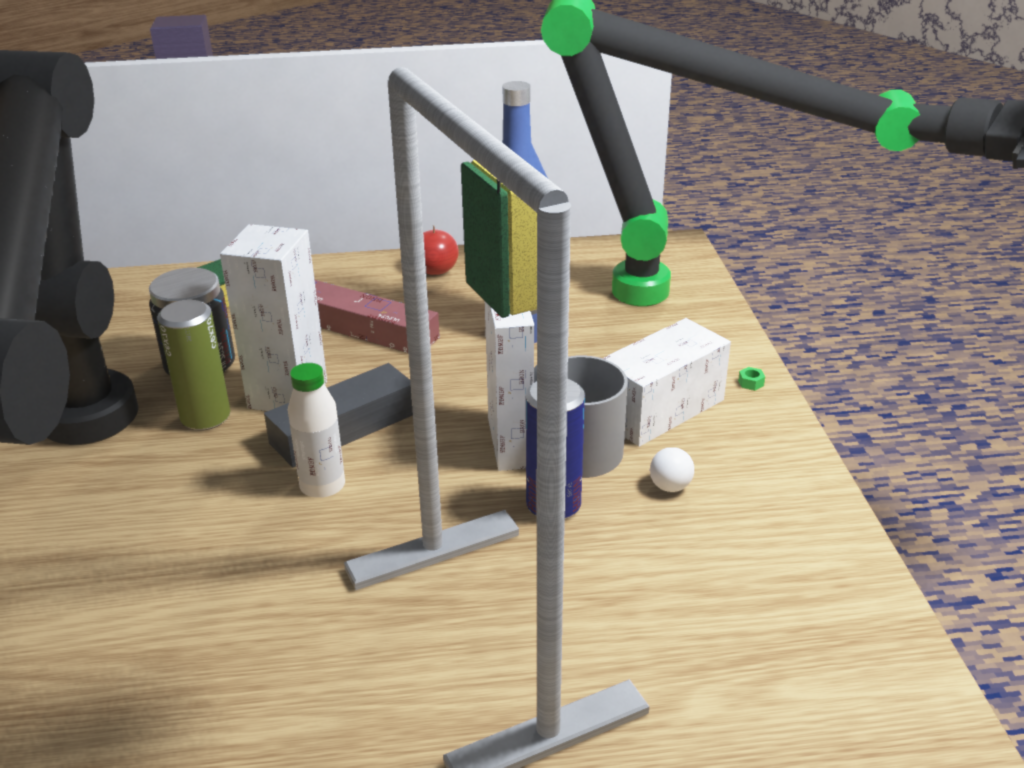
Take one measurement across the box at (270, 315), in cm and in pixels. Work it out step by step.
Actual size ≈ 9.0 cm
Edges: (232, 321), (317, 309)
Apparent size = √((317 - 232)² + (321 - 309)²) = 86 px
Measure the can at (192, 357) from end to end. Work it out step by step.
Actual size ≈ 14.0 cm
Edges: (181, 300), (207, 429)
Apparent size = √((207 - 181)² + (429 - 300)²) = 132 px
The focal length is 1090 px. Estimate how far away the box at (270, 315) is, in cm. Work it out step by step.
Depth = focal length × actual size / apparent size = 1090 × 9.0 / 86 = 114.1 cm
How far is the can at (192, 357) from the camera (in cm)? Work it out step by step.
Depth = focal length × actual size / apparent size = 1090 × 14.0 / 132 = 115.6 cm
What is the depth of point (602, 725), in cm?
82.8
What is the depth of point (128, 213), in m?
1.71
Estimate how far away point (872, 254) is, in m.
2.86
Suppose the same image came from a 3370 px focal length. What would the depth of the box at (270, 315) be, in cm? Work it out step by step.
Depth = focal length × actual size / apparent size = 3370 × 9.0 / 86 = 352.7 cm
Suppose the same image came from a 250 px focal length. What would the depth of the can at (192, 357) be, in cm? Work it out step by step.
Depth = focal length × actual size / apparent size = 250 × 14.0 / 132 = 26.5 cm
